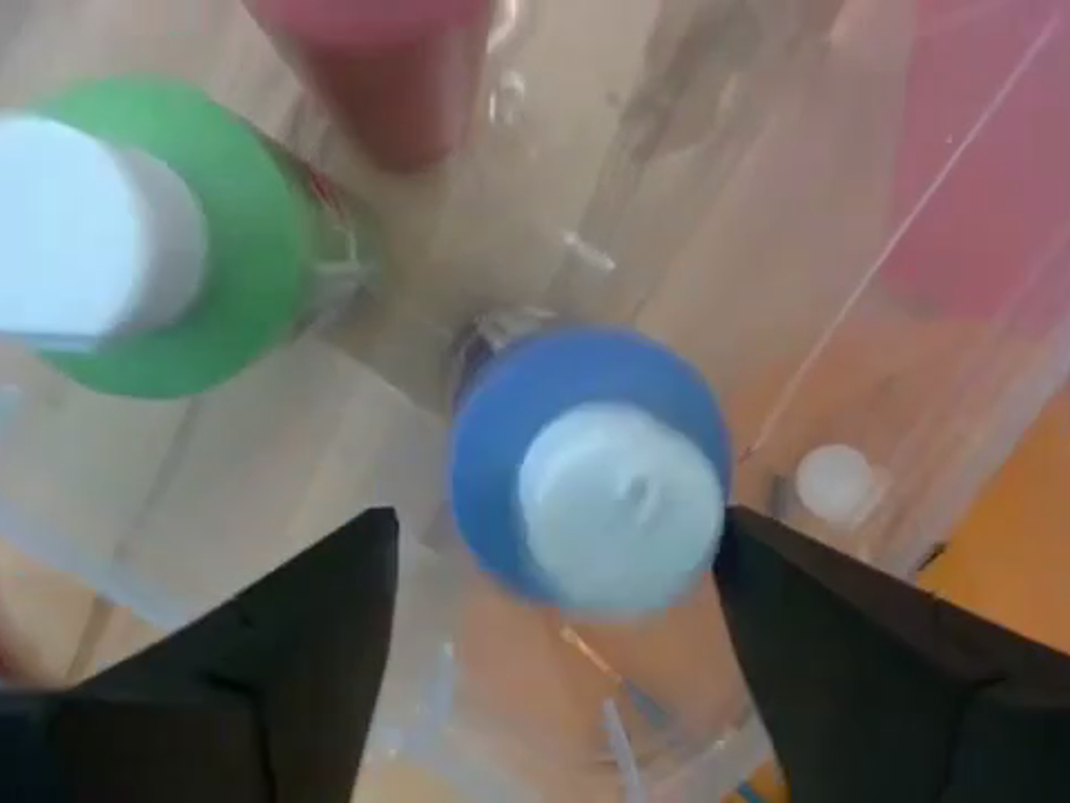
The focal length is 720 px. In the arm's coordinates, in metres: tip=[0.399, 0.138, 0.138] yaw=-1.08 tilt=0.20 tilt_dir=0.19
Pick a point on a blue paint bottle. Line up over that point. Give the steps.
Blue paint bottle: at (589, 491)
Going straight down, the gripper lands at: (560, 534)
Error right in the image: about 0.002 m
Error up in the image: about 0.010 m
Image right, in the arm's axes = (cos(yaw), sin(yaw)) = (cos(-1.08), sin(-1.08)) = (0.471, -0.882)
Image up, in the arm's axes = (-sin(yaw), cos(yaw)) = (0.882, 0.471)
Move = error right * image right + error up * image up = 0.002 * (0.471, -0.882) + 0.010 * (0.882, 0.471) = (0.010, 0.003) m
New position = tip + move = (0.399, 0.138) + (0.010, 0.003) = (0.409, 0.141) m
Length of the move = sqrt(0.010^2 + 0.003^2) = 0.010 m
Lined up before the move (within 0.02 m)? 0.010 < 0.02, so yes
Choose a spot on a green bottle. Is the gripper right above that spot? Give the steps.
Green bottle: at (112, 235)
Going straight down, the gripper lands at: (560, 534)
Error right in the image: about -0.054 m
Error up in the image: about 0.043 m
Image right, in the arm's axes = (cos(yaw), sin(yaw)) = (cos(-1.08), sin(-1.08)) = (0.471, -0.882)
Image up, in the arm's axes = (-sin(yaw), cos(yaw)) = (0.882, 0.471)
Move = error right * image right + error up * image up = -0.054 * (0.471, -0.882) + 0.043 * (0.882, 0.471) = (0.012, 0.068) m
New position = tip + move = (0.399, 0.138) + (0.012, 0.068) = (0.411, 0.206) m
Length of the move = sqrt(0.012^2 + 0.068^2) = 0.069 m
Lined up (within 0.02 m)? 0.069 >= 0.02, so no
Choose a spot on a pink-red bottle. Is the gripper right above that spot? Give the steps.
Pink-red bottle: at (377, 65)
Going straight down, the gripper lands at: (560, 534)
Error right in the image: about -0.028 m
Error up in the image: about 0.071 m
Image right, in the arm's axes = (cos(yaw), sin(yaw)) = (cos(-1.08), sin(-1.08)) = (0.471, -0.882)
Image up, in the arm's axes = (-sin(yaw), cos(yaw)) = (0.882, 0.471)
Move = error right * image right + error up * image up = -0.028 * (0.471, -0.882) + 0.071 * (0.882, 0.471) = (0.049, 0.058) m
New position = tip + move = (0.399, 0.138) + (0.049, 0.058) = (0.448, 0.196) m
Length of the move = sqrt(0.049^2 + 0.058^2) = 0.076 m
Lined up (within 0.02 m)? 0.076 >= 0.02, so no
